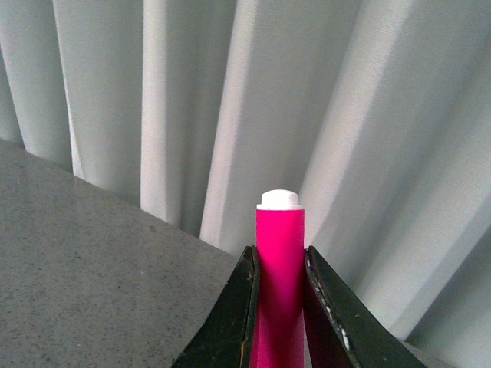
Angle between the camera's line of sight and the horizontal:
30 deg
